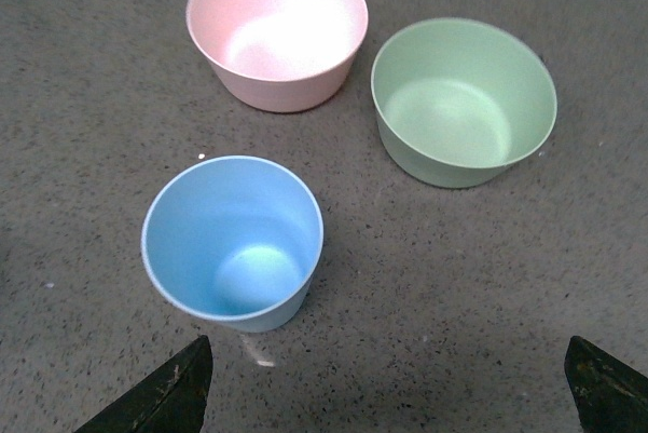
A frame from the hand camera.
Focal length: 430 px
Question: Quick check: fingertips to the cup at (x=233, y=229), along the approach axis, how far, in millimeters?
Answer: 133 millimeters

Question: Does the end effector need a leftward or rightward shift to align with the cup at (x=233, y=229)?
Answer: left

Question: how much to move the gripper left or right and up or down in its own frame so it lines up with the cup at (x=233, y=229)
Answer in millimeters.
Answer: left by 70 millimeters, down by 38 millimeters

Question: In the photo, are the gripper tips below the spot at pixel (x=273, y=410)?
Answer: no

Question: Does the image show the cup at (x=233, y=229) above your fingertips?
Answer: yes

